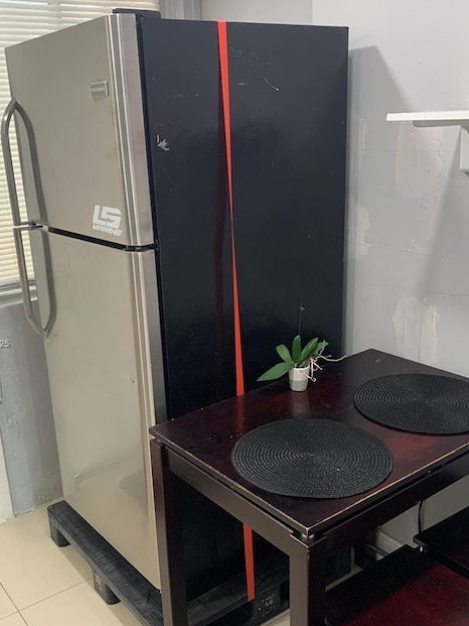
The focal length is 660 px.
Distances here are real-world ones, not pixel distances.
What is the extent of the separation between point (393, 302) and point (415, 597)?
0.89 metres

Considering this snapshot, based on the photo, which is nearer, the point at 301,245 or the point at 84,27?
the point at 84,27

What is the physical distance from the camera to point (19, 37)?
226cm

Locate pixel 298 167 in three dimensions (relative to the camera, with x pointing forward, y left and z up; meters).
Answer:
(1.85, -0.18, 0.40)

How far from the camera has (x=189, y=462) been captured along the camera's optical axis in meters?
1.49

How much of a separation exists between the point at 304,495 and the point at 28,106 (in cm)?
136

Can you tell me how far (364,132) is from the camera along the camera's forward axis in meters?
1.98

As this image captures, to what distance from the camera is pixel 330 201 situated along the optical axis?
77.0 inches

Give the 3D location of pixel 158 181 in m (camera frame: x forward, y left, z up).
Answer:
(1.58, 0.18, 0.31)

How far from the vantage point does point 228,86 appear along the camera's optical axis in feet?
5.42

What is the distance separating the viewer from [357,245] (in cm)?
208

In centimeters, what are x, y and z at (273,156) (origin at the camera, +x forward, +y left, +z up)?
(178, -10, 42)

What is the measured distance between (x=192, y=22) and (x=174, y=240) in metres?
0.51

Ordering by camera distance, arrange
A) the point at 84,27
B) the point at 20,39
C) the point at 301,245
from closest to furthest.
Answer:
1. the point at 84,27
2. the point at 301,245
3. the point at 20,39

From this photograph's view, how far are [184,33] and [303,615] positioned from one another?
50.9 inches

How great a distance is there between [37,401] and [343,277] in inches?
50.8

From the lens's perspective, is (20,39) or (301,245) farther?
(20,39)

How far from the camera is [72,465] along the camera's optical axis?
226 cm

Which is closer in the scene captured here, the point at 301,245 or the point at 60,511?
the point at 301,245

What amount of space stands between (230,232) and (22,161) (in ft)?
2.52

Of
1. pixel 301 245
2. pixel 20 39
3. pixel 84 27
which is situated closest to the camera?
pixel 84 27

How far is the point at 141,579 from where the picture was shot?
202 centimetres

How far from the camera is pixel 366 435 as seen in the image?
152cm
